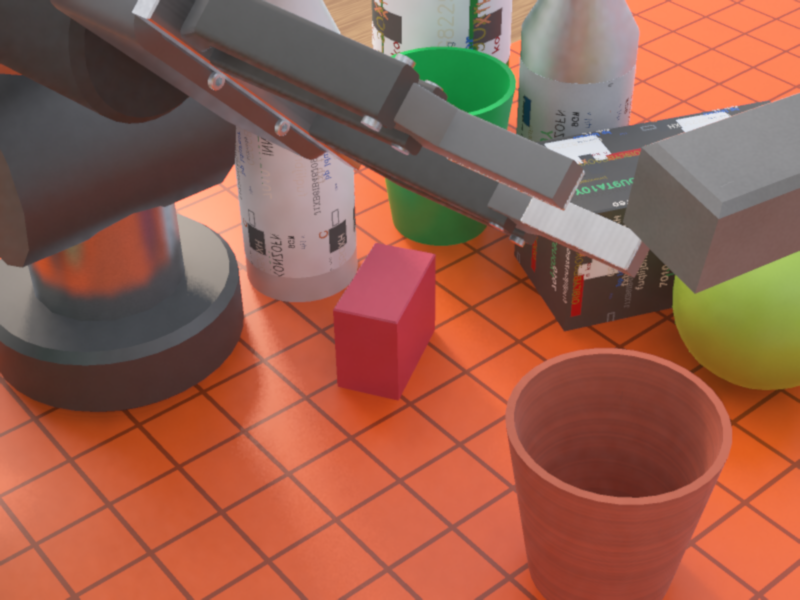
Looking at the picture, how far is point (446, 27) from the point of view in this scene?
657 mm

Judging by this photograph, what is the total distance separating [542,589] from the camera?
47.5cm

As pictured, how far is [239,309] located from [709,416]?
23.3 cm

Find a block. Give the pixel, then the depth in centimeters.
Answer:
(385, 321), 53.7 centimeters

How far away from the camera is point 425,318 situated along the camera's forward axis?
0.580m

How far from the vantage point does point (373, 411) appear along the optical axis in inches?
22.02

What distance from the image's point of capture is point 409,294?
0.551 metres

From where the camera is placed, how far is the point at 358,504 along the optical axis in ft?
1.694

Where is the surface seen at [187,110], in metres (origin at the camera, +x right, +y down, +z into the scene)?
(-0.086, -0.077, 0.514)

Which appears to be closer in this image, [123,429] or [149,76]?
[149,76]

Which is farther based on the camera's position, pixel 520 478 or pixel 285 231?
pixel 285 231

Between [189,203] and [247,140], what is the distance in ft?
0.421

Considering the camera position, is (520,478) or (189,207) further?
(189,207)

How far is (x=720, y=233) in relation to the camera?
25.4 centimetres

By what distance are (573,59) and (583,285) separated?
0.109 meters

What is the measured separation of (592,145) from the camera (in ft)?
1.983

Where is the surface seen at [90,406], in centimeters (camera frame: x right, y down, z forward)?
(-13.5, 4.6, 55.4)

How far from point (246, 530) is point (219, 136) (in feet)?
0.530
